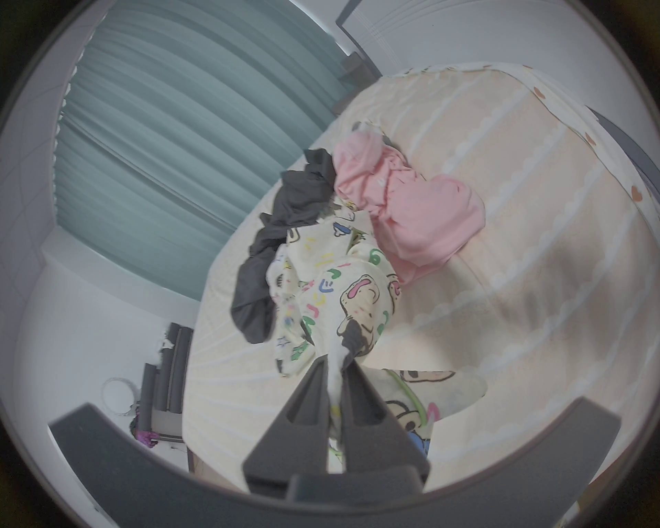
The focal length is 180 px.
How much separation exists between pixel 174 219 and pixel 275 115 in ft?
4.440

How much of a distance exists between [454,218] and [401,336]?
0.534 feet

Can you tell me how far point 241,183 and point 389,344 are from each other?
1.574 metres

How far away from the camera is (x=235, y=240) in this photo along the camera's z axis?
1.144m

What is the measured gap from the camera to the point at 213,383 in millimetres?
529

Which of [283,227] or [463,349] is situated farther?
[283,227]

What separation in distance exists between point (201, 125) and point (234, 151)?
32.7 centimetres

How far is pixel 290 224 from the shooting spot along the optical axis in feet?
1.277

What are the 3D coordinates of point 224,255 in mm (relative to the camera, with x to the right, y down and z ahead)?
(-776, -64, 1204)

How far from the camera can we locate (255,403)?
0.338 m

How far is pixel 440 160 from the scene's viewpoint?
0.208 metres

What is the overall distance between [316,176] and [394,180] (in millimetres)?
141

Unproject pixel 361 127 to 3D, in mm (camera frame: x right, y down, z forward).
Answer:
(69, -292, 321)

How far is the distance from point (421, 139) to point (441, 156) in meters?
0.052

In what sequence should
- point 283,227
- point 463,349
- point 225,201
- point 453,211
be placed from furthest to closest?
point 225,201
point 283,227
point 453,211
point 463,349

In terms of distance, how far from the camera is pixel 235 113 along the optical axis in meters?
0.914

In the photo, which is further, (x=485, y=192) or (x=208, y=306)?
(x=208, y=306)

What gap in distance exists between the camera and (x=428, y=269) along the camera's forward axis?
219mm

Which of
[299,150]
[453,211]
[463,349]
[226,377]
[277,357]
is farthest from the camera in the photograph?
[299,150]

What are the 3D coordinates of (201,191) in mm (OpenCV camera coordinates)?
(-1103, -623, 1269)

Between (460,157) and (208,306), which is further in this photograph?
(208,306)

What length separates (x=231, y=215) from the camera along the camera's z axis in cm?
150.6

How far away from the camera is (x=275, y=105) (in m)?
0.942
